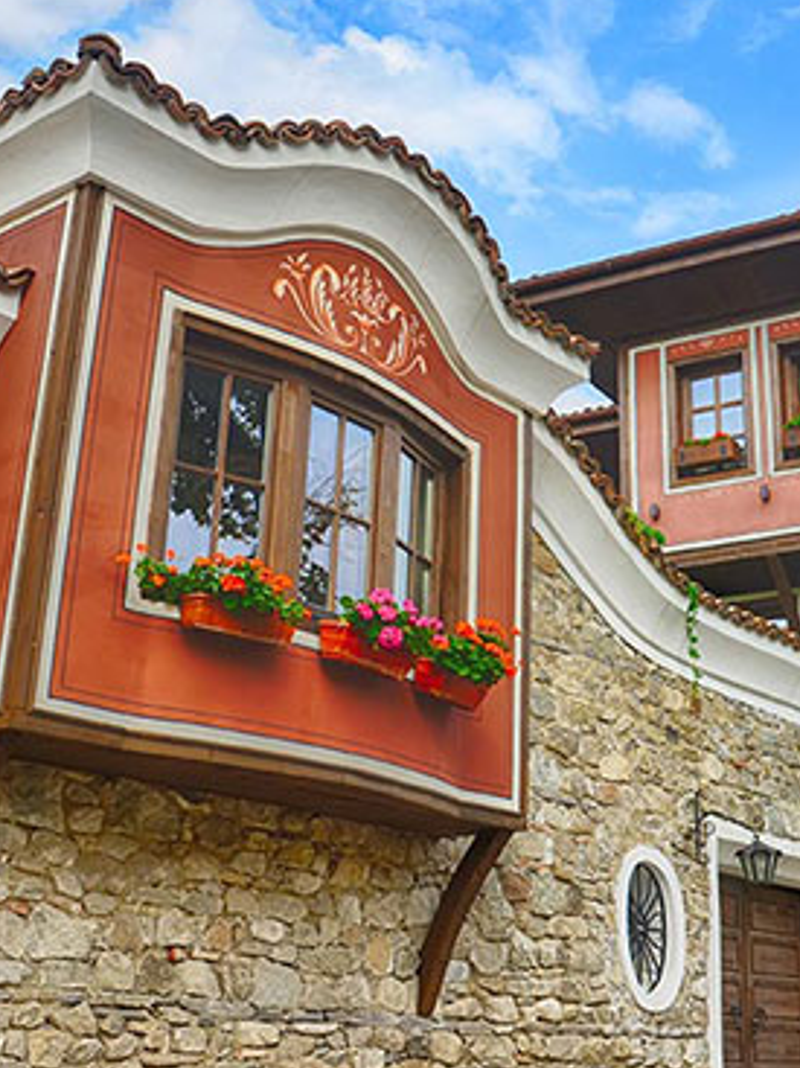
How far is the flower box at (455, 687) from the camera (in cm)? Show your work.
Edge pixels: (410, 672), (489, 694)
Real size ≈ 39.6 cm
Size in pixels = √((489 − 410)² + (694 − 672)²) = 82 px
Focal length ≈ 1490 px
Distance = focal length × real size / size in pixels = 1490 × 39.6 / 82 = 719.6 cm
